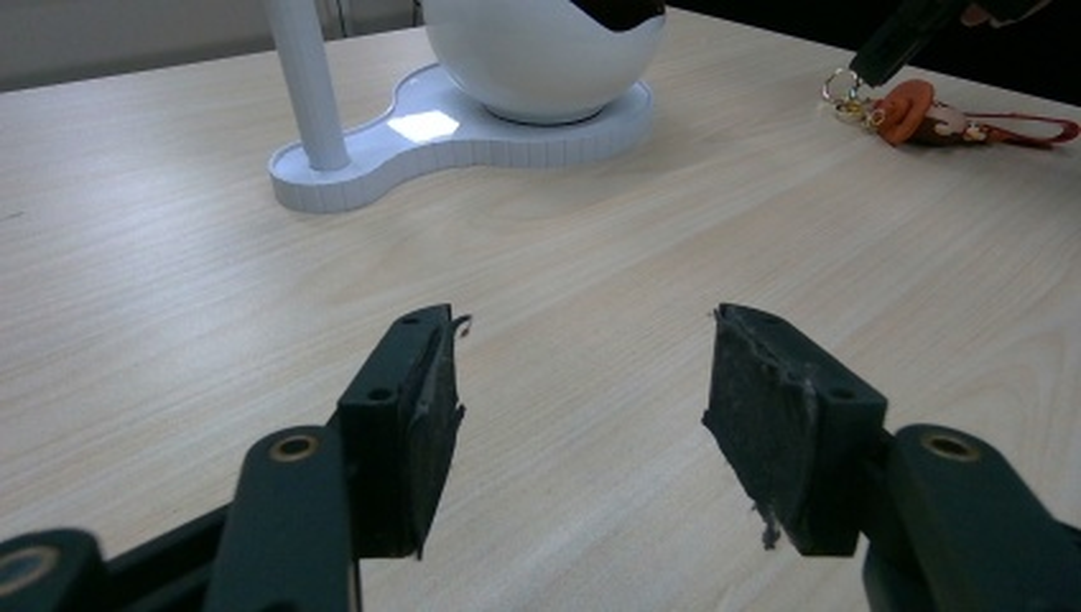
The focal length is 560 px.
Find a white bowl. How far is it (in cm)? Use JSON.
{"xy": [531, 57], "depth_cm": 26.9}
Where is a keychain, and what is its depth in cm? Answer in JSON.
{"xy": [906, 116], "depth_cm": 32.6}
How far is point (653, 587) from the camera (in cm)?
13.3
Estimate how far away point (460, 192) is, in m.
0.28
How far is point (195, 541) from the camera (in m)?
0.06
